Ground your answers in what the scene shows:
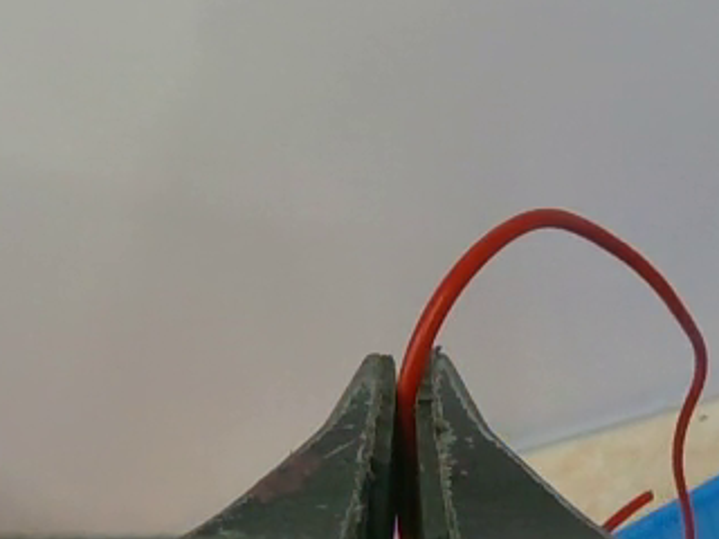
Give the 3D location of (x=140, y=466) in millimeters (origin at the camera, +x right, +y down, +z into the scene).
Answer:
(-213, 193, 889)

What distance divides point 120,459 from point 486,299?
0.40 metres

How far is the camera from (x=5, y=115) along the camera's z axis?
2.109 feet

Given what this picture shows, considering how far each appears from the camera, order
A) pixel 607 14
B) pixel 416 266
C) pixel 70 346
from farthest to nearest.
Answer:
pixel 70 346 → pixel 416 266 → pixel 607 14

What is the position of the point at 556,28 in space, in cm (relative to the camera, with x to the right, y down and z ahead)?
(13.3, -16.3, 58.2)

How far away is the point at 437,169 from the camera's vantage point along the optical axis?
65.9 centimetres

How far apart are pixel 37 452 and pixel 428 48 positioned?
56.2 centimetres

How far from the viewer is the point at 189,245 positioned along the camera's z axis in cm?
71.3

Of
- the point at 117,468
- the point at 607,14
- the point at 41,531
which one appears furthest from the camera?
the point at 41,531

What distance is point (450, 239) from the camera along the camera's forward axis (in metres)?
0.70

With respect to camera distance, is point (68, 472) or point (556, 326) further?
point (68, 472)

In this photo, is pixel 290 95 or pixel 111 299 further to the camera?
pixel 111 299

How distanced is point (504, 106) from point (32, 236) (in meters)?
0.38

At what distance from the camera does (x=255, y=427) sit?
0.85 m

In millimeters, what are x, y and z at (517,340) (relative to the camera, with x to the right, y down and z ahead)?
(140, 62, 766)

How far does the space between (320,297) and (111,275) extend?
0.558 ft

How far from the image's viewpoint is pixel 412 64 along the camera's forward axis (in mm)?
604

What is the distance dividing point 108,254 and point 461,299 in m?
0.29

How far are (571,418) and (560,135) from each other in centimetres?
31.3

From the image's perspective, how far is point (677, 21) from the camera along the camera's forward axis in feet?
1.88

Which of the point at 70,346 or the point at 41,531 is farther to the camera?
the point at 41,531

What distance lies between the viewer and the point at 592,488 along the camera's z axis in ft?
2.55

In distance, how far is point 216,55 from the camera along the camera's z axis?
0.61 m
